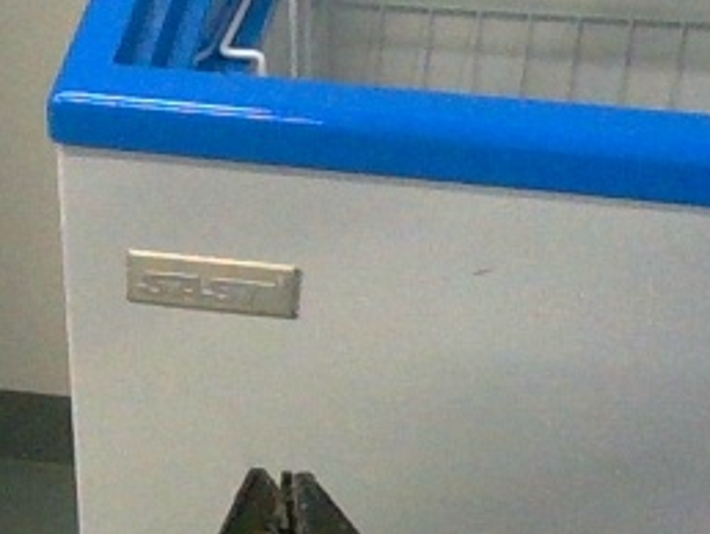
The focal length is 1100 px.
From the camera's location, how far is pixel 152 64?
0.44 metres

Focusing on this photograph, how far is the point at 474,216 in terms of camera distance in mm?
412

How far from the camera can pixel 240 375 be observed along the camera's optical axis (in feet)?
1.50

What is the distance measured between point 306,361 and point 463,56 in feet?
1.72

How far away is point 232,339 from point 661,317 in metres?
0.16

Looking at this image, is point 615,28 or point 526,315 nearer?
point 526,315

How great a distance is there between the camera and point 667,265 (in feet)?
1.37

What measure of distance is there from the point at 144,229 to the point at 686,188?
196 millimetres

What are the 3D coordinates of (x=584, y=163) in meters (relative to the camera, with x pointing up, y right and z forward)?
(0.036, 0.078, 0.398)

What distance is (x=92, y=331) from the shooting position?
450 millimetres

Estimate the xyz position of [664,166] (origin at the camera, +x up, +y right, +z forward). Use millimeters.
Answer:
(34, 104, 397)

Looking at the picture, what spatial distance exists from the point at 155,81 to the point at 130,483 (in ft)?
0.62

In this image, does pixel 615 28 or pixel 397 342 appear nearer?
pixel 397 342

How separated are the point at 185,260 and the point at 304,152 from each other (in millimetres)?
68

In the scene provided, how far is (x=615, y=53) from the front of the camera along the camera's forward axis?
917 millimetres

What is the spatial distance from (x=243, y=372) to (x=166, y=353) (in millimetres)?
33

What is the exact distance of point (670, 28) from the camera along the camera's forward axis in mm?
903

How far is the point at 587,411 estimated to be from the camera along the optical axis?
0.45m

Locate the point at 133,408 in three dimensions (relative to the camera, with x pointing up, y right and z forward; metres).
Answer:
(-0.062, -0.096, 0.470)

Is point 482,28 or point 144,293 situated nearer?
point 144,293

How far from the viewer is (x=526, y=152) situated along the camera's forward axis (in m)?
0.40
